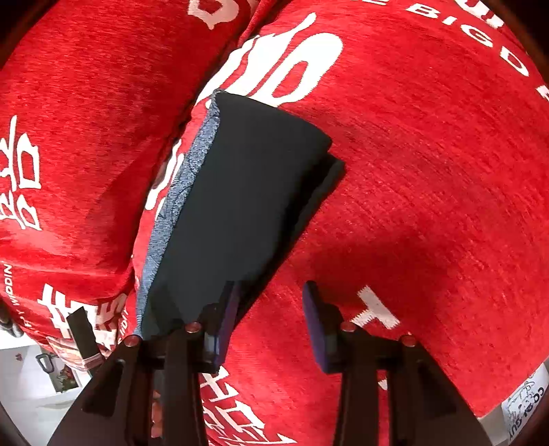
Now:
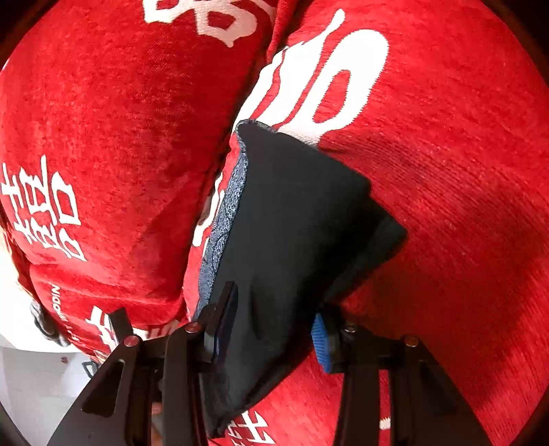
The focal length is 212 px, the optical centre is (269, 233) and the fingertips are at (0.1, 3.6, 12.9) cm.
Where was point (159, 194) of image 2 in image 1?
[122, 156]
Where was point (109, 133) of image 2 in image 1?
[86, 93]
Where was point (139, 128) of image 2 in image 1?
[115, 90]
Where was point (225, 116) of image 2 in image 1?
[191, 89]
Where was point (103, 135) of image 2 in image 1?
[79, 95]
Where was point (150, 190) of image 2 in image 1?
[114, 151]
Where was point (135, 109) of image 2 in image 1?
[115, 73]
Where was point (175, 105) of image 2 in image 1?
[152, 74]
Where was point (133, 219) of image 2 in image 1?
[94, 180]
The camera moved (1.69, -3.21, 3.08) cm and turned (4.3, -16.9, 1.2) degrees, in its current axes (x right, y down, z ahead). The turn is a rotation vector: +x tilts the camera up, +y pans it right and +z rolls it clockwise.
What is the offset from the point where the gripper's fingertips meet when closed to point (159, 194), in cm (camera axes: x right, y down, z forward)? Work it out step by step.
Match in image 1: (122, 156)
Lens distortion: too large to triangulate
Estimated depth: about 25.3 cm
Right of the camera: about -14.7 cm
Down from the camera: about -5.3 cm
Offset = (right, down, depth) - fingertips = (-14.7, -5.3, 25.3) - (0.1, 3.6, 12.9) = (-14.8, -8.9, 12.4) cm
Would the fingertips close on that exact spot? no
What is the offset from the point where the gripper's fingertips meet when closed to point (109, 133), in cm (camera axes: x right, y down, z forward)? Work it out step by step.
Match in image 1: (86, 93)
Lens distortion: too large to triangulate
Estimated depth: about 17.4 cm
Right of the camera: about -18.8 cm
Down from the camera: about -11.8 cm
Offset = (right, down, depth) - fingertips = (-18.8, -11.8, 17.4) - (0.1, 3.6, 12.9) = (-18.9, -15.4, 4.5) cm
Would the fingertips close on that exact spot? no
